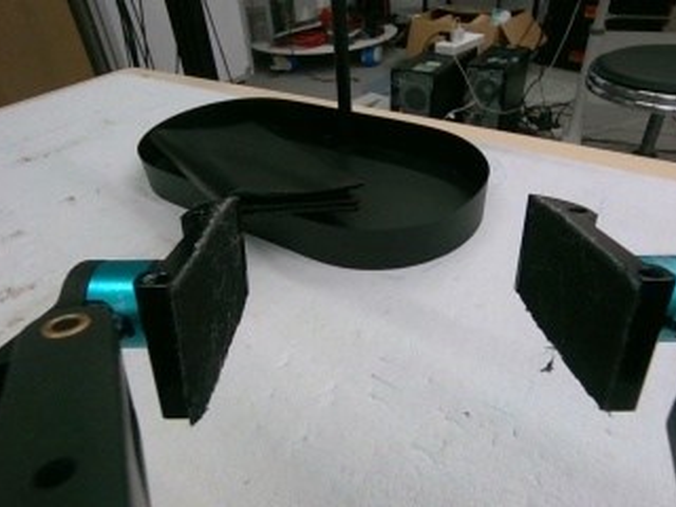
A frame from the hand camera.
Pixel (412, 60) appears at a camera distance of 164 centimetres.
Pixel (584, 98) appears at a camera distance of 160 centimetres.
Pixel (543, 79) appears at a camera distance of 235 centimetres.
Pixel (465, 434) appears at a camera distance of 19 centimetres.
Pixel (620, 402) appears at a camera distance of 8 centimetres.
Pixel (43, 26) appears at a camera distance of 173 centimetres.
